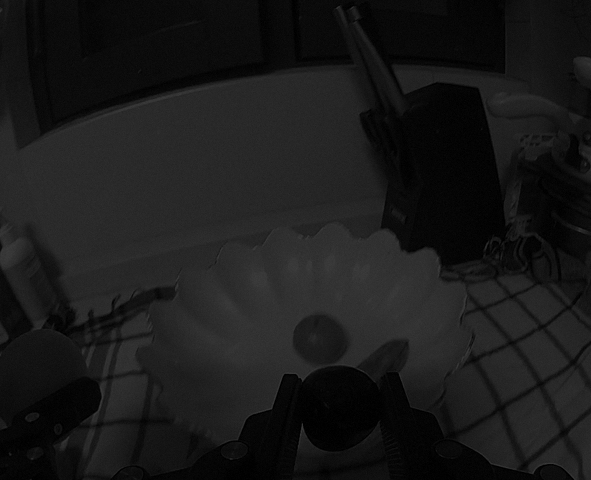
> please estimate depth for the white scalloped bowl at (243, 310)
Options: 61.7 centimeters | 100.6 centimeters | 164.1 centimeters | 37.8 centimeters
37.8 centimeters
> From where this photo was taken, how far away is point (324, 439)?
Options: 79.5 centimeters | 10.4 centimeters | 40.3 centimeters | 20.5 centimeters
10.4 centimeters
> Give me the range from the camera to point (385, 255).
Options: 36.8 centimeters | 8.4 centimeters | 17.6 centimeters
36.8 centimeters
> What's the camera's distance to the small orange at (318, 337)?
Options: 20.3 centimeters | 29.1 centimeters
29.1 centimeters
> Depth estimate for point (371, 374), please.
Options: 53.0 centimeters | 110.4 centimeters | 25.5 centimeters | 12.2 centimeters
25.5 centimeters
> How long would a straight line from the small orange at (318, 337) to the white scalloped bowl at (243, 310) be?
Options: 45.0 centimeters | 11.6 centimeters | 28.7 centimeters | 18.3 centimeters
11.6 centimeters
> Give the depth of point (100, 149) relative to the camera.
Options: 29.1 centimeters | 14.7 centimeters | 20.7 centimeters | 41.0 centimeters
41.0 centimeters
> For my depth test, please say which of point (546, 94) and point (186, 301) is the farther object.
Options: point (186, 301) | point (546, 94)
point (546, 94)
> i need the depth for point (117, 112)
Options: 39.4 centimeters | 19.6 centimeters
39.4 centimeters
